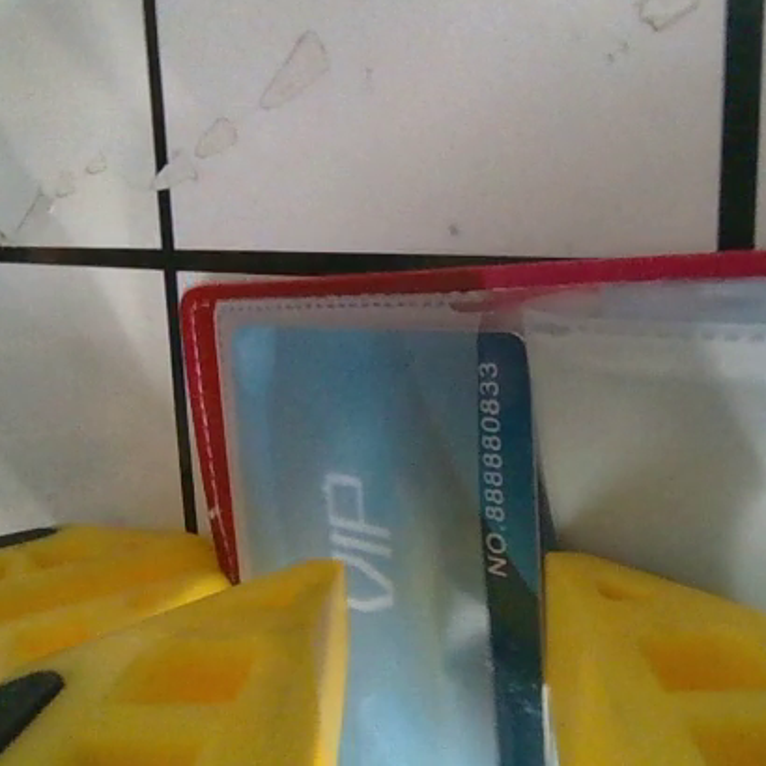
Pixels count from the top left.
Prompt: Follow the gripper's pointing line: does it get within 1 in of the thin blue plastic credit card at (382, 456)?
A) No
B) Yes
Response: B) Yes

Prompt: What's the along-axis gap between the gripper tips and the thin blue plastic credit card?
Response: 0.6 in

